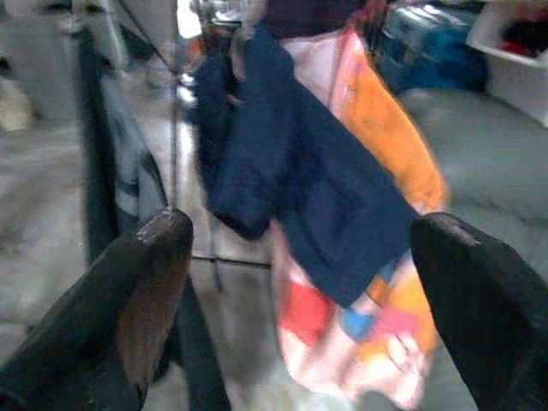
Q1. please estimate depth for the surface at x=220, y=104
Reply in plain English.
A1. It's roughly 0.448 m from the lens.

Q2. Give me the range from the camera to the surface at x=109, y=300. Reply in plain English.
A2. It's about 0.060 m away.

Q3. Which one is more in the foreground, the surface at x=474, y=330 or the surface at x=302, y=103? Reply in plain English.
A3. It's the surface at x=474, y=330.

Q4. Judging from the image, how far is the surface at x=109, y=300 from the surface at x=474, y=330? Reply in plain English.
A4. Around 0.074 m.

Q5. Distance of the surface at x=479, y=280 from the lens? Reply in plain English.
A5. About 0.071 m.

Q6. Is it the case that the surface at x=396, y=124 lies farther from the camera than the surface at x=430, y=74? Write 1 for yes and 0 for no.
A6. 0

